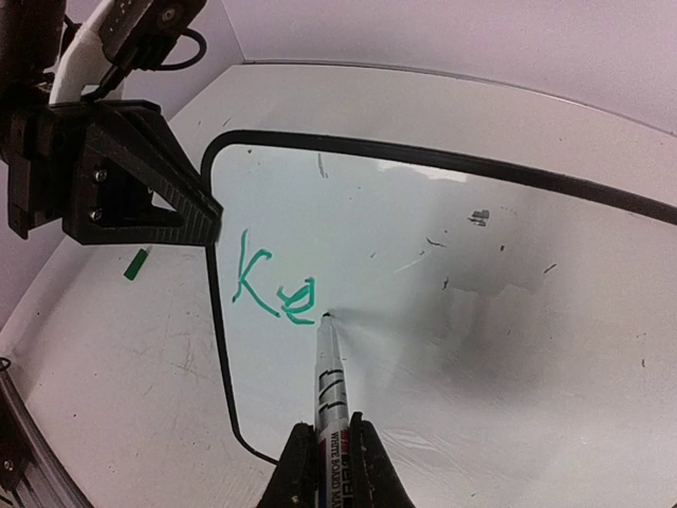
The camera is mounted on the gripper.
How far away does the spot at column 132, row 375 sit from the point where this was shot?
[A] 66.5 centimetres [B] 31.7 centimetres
B
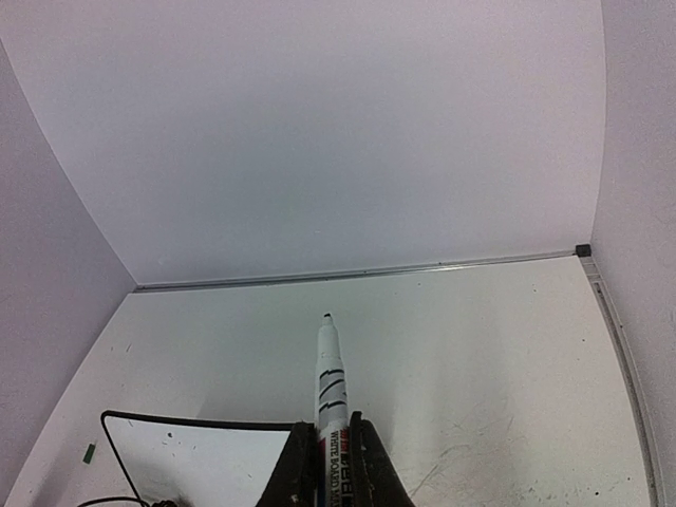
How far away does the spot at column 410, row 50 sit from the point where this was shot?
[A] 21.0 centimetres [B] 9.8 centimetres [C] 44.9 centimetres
C
